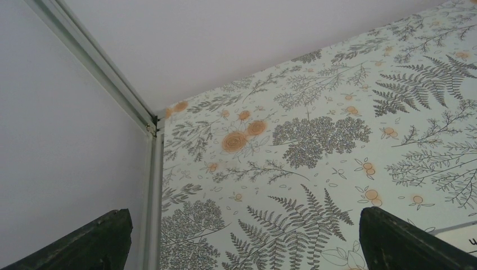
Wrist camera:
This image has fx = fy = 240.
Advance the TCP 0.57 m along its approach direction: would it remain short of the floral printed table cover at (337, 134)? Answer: no
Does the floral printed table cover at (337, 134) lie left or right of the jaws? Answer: right
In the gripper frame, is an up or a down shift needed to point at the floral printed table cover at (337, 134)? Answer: down
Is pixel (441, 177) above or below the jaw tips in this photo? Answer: above
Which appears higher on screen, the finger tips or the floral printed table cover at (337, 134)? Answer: the floral printed table cover at (337, 134)
